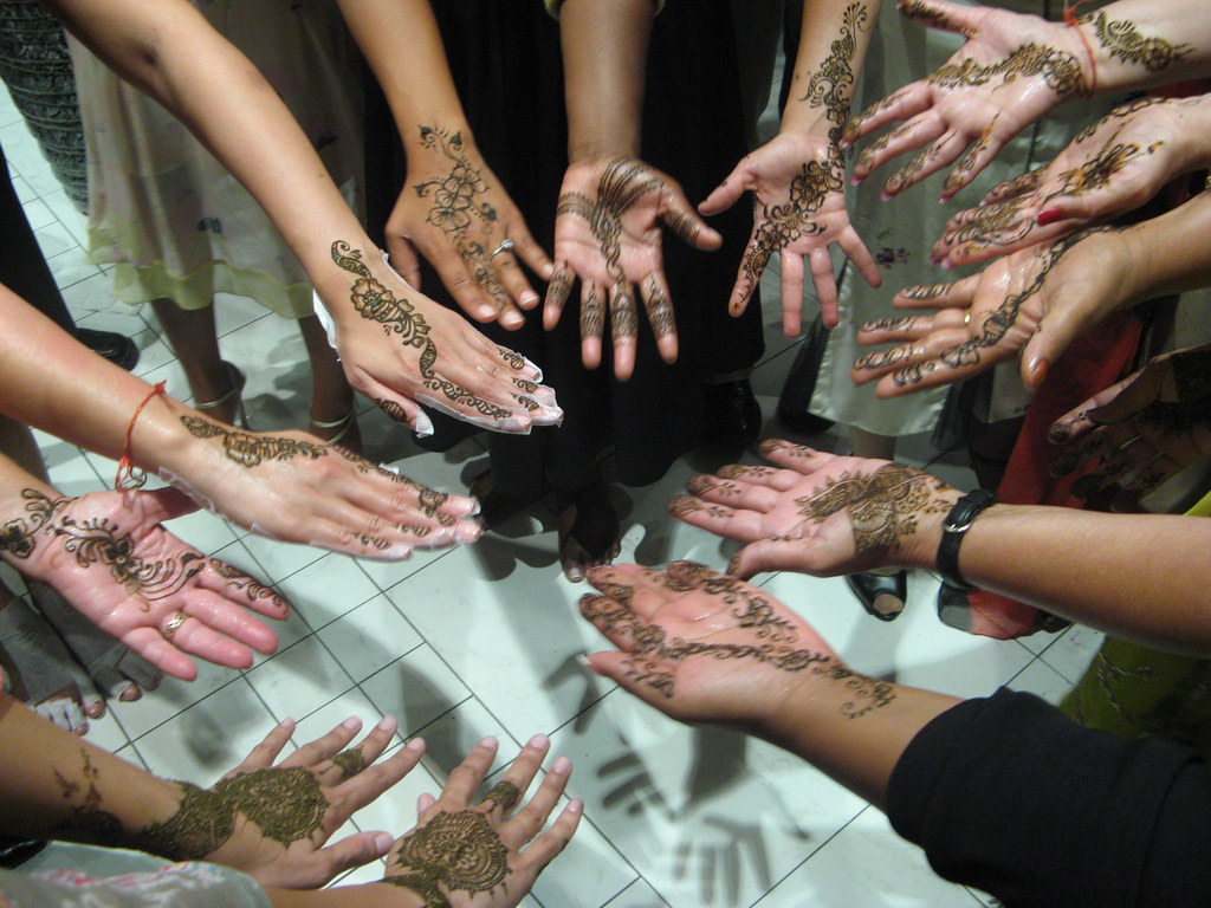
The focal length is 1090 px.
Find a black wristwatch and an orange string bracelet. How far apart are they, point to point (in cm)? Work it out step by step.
Black wristwatch: at (957, 534), depth: about 59.2 cm
Orange string bracelet: at (124, 462), depth: about 63.6 cm
Difference across the image: about 47.4 cm
Depth difference = 63.6 - 59.2 = 4.4 cm
Distance = sqrt(difference across the image^2 + depth difference^2) = sqrt(47.4^2 + 4.4^2) = 47.6 cm
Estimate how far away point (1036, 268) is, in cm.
62.8
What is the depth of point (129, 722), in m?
0.827
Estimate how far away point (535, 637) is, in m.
0.875
